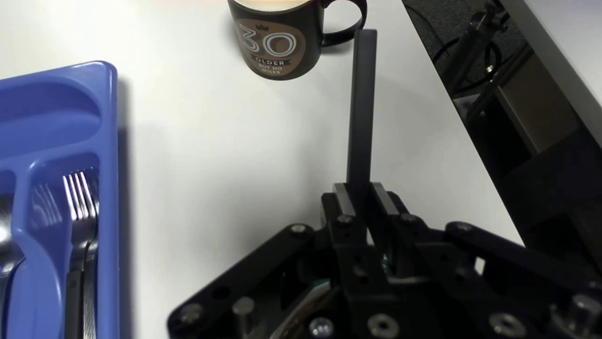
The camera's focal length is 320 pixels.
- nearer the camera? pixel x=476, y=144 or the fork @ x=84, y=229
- the fork @ x=84, y=229
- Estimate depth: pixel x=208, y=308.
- 8.4 cm
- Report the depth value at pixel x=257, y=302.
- 9.5 cm
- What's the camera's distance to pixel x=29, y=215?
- 25.1 cm
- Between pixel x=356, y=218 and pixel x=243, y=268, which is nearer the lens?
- pixel x=243, y=268
